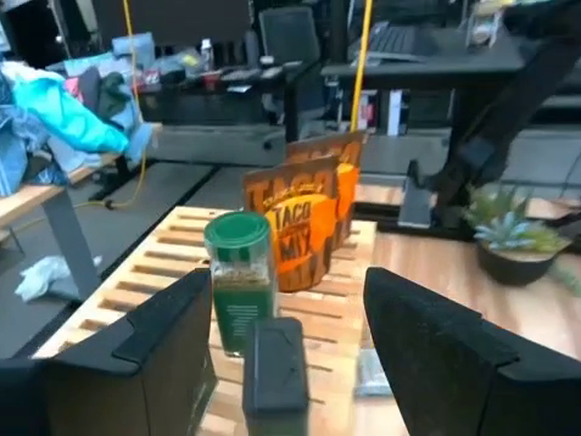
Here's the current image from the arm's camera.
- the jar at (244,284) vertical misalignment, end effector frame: 3.1 in down
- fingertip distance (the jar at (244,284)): 6.5 in
